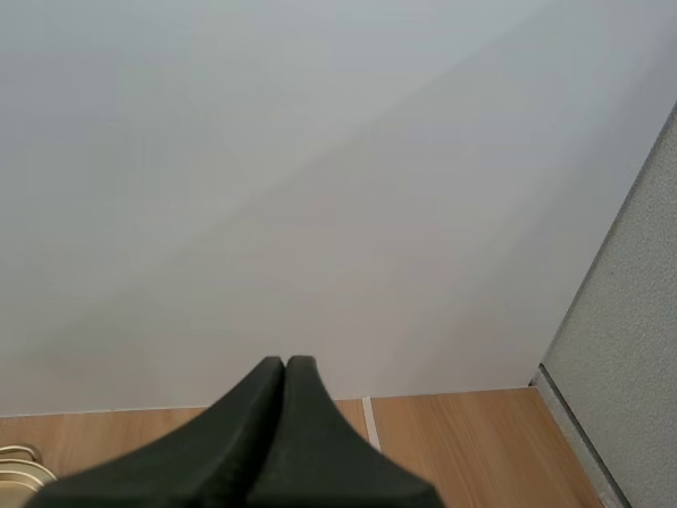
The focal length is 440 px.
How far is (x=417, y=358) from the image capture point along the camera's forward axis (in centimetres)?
59.8

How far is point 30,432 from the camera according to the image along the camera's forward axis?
21.95 inches

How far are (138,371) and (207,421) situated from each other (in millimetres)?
537

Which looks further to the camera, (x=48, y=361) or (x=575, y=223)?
(x=48, y=361)

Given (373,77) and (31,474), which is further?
(31,474)

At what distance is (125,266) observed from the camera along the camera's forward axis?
448 mm

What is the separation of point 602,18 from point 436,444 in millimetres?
510

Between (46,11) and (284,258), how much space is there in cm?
28.0

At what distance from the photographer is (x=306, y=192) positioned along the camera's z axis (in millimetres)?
422

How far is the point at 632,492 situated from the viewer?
0.50 meters

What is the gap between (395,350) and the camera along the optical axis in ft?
1.91

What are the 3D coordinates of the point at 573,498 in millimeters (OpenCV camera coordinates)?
(290, 302, 538)

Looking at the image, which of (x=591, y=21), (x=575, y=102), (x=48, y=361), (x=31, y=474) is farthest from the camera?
(x=48, y=361)

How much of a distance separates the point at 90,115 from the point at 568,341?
609mm

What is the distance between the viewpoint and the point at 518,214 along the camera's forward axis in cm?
47.0

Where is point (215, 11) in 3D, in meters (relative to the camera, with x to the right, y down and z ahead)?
(-0.090, -0.177, 0.320)

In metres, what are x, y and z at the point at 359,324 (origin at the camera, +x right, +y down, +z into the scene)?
(0.026, 0.087, 0.543)

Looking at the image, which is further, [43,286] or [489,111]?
[43,286]

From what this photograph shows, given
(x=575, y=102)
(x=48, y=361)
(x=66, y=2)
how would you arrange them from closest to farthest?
(x=66, y=2)
(x=575, y=102)
(x=48, y=361)

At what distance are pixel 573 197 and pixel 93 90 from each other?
0.46 m

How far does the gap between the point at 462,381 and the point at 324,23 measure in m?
0.52

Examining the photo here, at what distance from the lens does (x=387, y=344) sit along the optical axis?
0.57 m

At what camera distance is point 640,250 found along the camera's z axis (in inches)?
18.33
